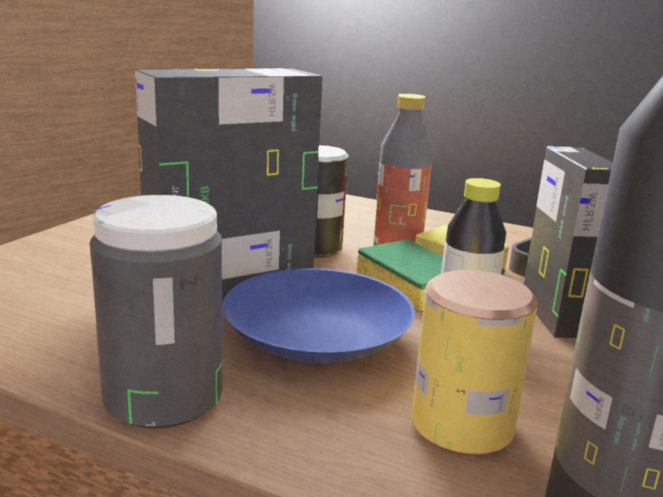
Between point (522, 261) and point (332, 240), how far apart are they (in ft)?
0.721

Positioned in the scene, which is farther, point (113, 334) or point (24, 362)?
point (24, 362)

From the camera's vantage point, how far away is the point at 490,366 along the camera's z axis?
42.5cm

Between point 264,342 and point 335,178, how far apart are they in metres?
0.288

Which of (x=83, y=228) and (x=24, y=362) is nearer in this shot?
(x=24, y=362)

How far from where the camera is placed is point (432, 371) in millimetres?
445

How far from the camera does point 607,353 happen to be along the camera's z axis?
0.342m

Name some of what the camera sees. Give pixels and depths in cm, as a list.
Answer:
- bottle [404, 175]: 75.5 cm
- box [566, 235]: 60.3 cm
- can [472, 360]: 42.4 cm

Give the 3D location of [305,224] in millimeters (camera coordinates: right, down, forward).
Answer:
(-27, -24, 679)

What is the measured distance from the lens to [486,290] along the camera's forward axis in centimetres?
44.3

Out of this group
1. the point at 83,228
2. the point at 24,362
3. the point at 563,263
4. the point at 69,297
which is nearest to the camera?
the point at 24,362

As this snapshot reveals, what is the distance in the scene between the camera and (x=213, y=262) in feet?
1.459

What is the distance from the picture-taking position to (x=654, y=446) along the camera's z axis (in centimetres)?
33.6

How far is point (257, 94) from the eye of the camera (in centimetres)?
60.5

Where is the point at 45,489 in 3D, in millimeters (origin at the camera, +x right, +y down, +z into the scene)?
(-711, 600, 1653)

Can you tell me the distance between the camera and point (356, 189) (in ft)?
3.899

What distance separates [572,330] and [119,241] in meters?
0.422

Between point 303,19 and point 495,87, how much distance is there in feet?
1.146
